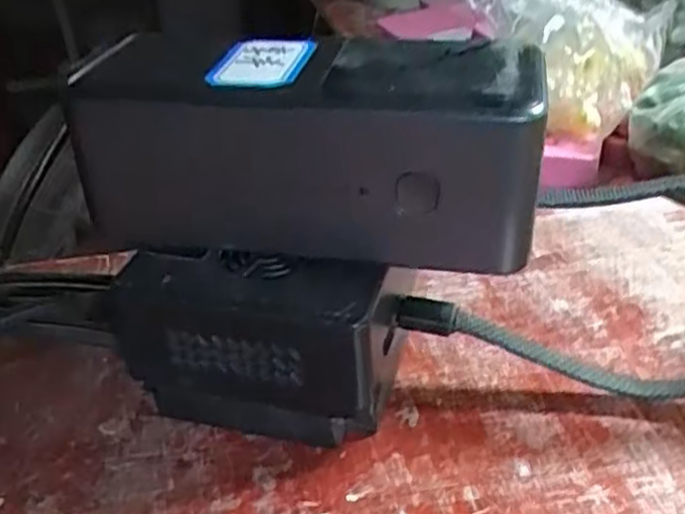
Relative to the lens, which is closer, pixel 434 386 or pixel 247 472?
pixel 247 472

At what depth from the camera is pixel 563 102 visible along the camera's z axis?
0.36m

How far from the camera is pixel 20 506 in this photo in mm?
201

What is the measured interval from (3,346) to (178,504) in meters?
0.10

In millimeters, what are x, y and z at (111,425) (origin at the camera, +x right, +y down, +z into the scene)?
(-71, 52, 224)

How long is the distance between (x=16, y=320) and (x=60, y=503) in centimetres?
7.7

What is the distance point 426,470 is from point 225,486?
5.7 centimetres

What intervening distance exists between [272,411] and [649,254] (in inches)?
6.59

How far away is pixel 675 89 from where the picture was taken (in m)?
0.34

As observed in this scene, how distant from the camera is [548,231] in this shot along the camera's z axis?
0.996ft

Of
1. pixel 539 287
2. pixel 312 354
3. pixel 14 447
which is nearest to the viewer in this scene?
pixel 312 354

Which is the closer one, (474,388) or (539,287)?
(474,388)

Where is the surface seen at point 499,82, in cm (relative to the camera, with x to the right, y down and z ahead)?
(3.9, -4.3, 18.1)

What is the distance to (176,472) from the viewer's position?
20.9 centimetres

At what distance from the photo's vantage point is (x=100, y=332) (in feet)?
0.81

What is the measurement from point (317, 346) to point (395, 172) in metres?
0.05

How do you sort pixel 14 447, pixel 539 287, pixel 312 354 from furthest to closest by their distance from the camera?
pixel 539 287 > pixel 14 447 > pixel 312 354

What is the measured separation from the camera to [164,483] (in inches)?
8.14

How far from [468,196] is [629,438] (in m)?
0.09

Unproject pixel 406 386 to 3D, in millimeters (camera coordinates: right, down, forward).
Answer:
(21, 42, 236)

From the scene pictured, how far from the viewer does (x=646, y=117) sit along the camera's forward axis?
0.34 meters

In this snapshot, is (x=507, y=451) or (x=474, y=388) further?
(x=474, y=388)

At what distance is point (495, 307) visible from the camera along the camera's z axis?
268mm
